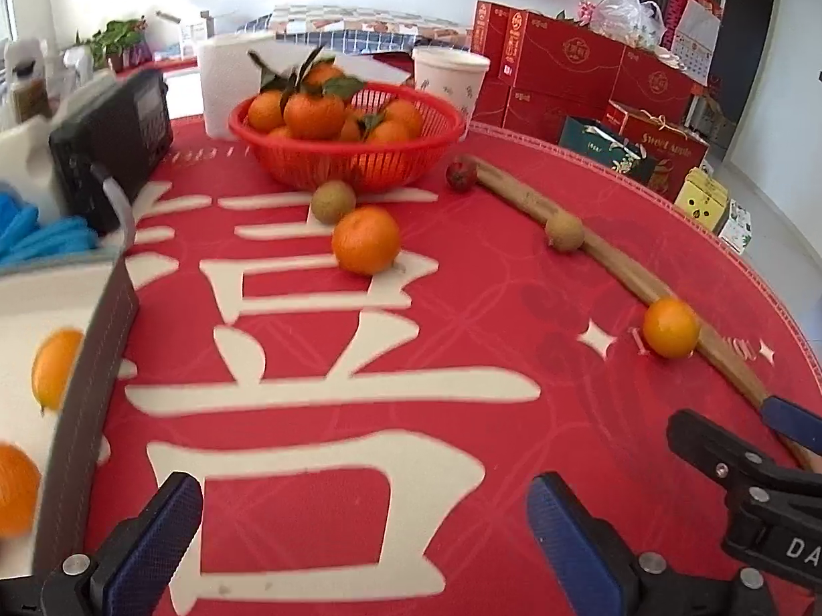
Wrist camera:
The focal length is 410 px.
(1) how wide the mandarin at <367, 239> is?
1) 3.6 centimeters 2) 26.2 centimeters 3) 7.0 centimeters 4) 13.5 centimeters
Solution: 1
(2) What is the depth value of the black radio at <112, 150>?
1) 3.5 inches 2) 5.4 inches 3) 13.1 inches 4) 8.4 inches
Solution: 4
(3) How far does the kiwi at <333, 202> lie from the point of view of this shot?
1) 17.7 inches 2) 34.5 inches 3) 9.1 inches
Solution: 3
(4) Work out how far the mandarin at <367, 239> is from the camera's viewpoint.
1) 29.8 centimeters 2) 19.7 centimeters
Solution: 2
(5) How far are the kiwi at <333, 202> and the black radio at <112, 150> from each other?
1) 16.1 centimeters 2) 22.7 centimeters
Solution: 1
